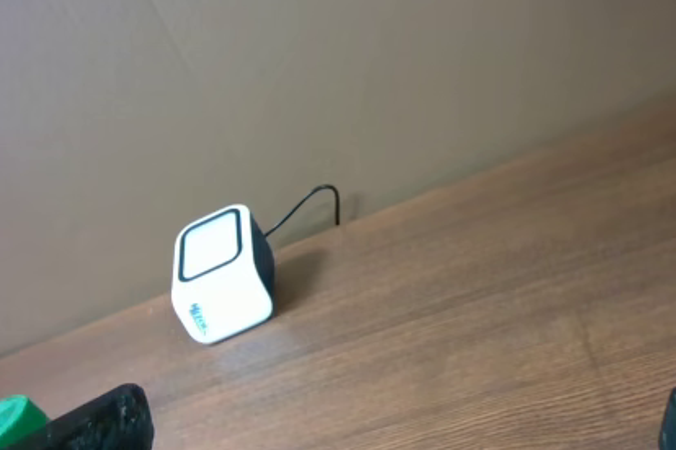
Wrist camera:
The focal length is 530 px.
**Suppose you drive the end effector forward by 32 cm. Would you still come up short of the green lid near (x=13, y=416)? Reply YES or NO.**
NO.

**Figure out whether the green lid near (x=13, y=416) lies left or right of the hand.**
Left.

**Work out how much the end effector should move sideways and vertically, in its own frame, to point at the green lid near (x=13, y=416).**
28.3 cm to the left, 21.5 cm down.

